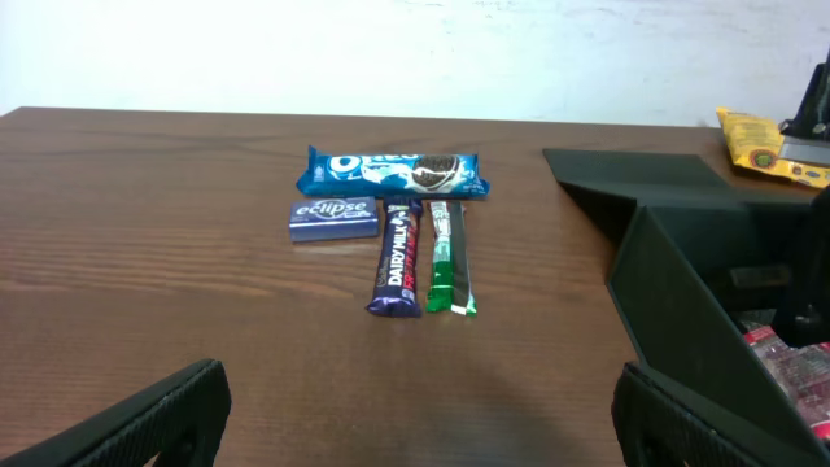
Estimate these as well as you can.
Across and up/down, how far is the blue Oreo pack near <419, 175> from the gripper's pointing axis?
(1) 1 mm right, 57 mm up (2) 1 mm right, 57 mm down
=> 2
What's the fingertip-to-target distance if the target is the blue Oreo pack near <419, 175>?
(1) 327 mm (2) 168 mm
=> 1
